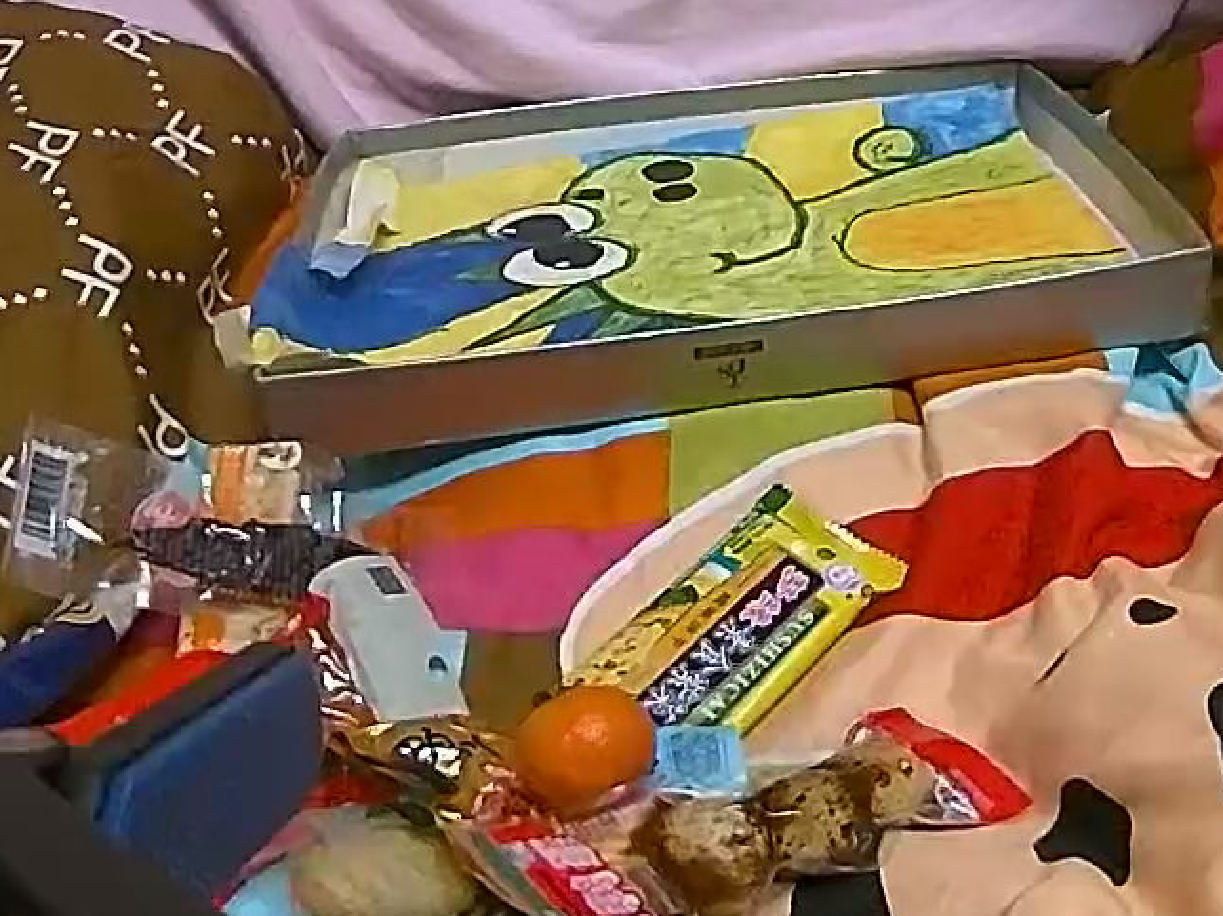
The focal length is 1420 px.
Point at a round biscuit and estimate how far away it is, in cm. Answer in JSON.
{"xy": [381, 890], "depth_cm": 32.1}
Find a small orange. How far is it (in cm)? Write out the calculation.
Location: (585, 741)
Endpoints: (551, 694), (611, 804)
Size in the image = sqrt((611 - 551)**2 + (804 - 694)**2) = 125 px
Physical size ~ 3.3 cm
Distance = focal length * physical size / size in the image = 1420 * 3.3 / 125 = 37.5 cm
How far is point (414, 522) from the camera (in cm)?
47.0
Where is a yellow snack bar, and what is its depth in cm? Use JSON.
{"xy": [753, 614], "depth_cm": 43.0}
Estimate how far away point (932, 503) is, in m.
0.458
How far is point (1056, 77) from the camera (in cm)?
71.8
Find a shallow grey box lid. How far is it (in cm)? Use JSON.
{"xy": [762, 357], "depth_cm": 49.1}
